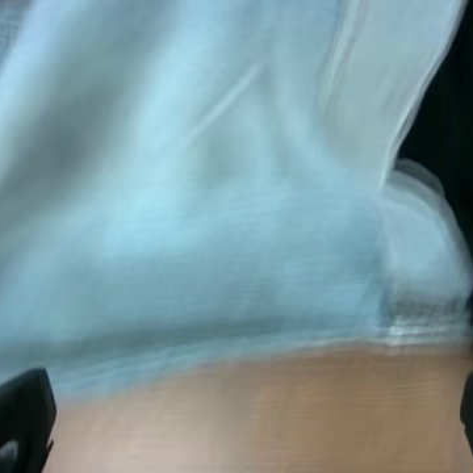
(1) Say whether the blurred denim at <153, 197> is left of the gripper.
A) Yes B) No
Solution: A)
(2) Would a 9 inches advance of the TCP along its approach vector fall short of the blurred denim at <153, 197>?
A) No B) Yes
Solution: A)
